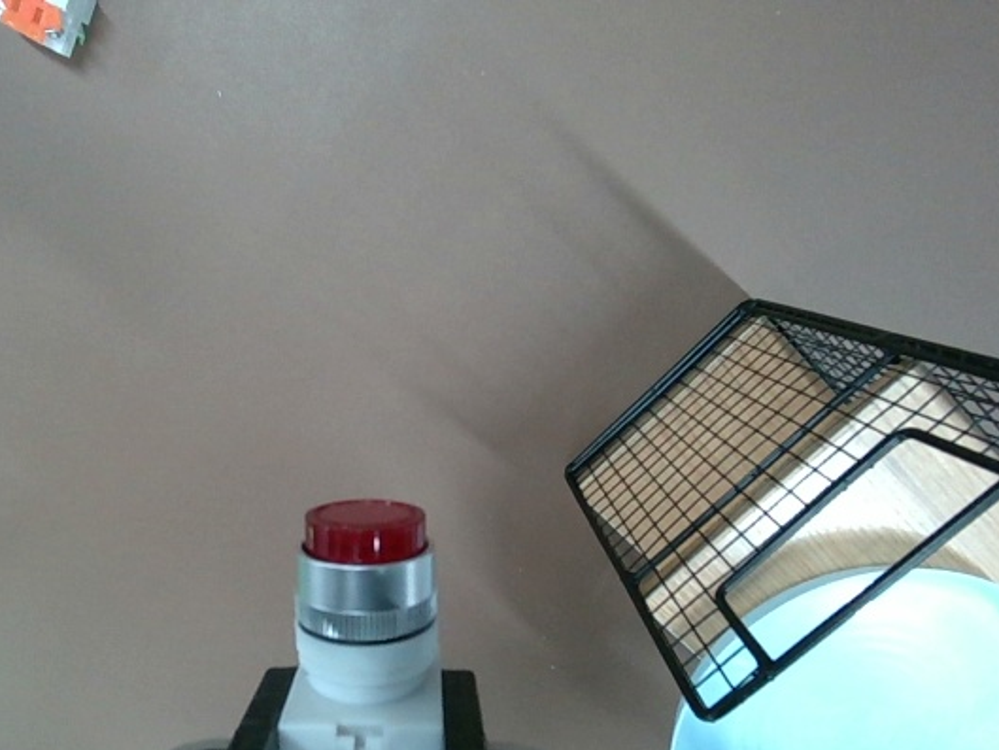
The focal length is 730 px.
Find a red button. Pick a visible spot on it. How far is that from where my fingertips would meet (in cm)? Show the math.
Where the fingertips would meet: at (367, 738), depth ≈ 16.4 cm
Red button: at (346, 529), depth ≈ 13.4 cm
Ahead = object depth − fingertip depth = 13.4 − 16.4 = -3.0 cm
Right of the fingertips ≈ -0.2 cm
Down from the fingertips ≈ -5.0 cm
Total distance = √(ahead² + right² + down²) = √((-3.0)² + (-0.2)² + (-5.0)²) = 5.8 cm
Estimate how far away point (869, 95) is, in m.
0.408
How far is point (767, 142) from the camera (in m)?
0.417
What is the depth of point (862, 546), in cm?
32.5
